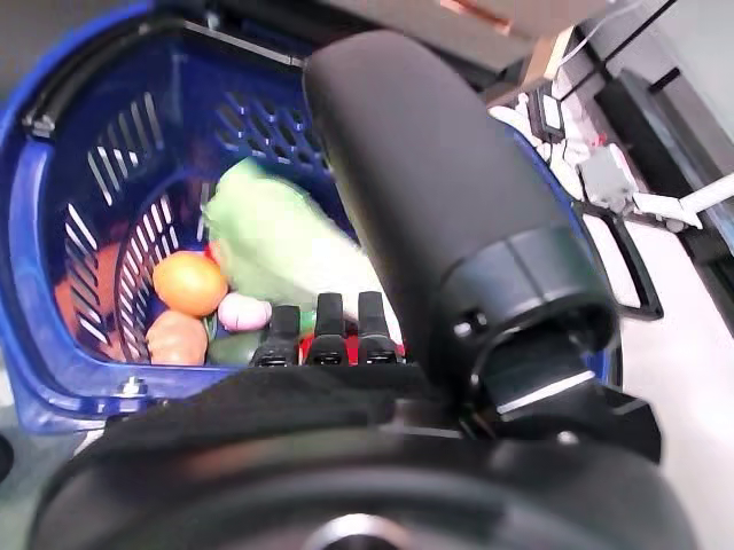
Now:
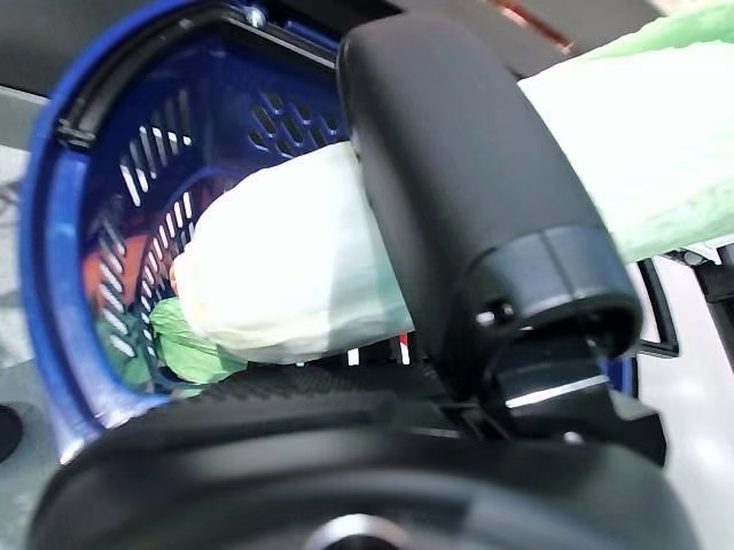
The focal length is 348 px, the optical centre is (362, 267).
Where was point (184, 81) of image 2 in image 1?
[146, 83]
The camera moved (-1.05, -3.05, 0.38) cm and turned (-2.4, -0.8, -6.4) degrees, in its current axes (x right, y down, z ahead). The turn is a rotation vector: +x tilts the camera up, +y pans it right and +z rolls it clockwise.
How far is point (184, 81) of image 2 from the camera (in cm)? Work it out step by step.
In image 1: (146, 83)
Lens distortion: small
Corrected for the turn = (146, 83) rotated by (2.4, 0.8, 6.4) degrees = (170, 42)
Shift in y = 42 − 81 = -39 px
Pixels from centre = 42 − 267 = -225 px
Depth = (focal length × move down − pixels from centre × move ahead) / shift = (348 × (-3.05) − (-225) × 0.38) / (-39) = (-1061.4 − (-85.5)) / (-39) = -975.9 / (-39) = 25.0 cm
